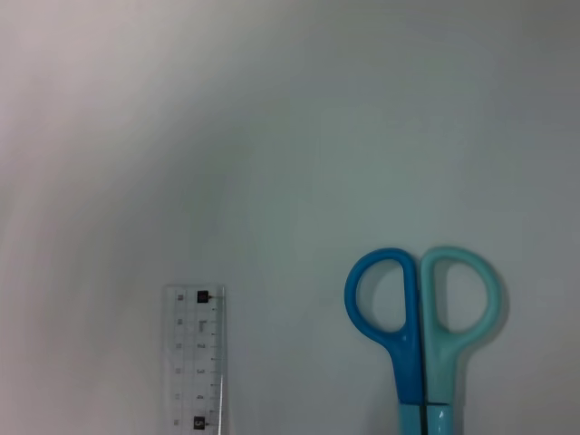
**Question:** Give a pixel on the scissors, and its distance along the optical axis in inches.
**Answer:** x=421, y=316, 7.8 inches

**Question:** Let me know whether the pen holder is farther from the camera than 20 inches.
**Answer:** Can't see any pen holder

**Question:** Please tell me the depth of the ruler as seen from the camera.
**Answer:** About 9.0 inches

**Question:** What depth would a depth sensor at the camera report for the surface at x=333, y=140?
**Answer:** About 8.6 inches

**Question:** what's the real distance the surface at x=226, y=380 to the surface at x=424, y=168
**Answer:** About 4.6 inches

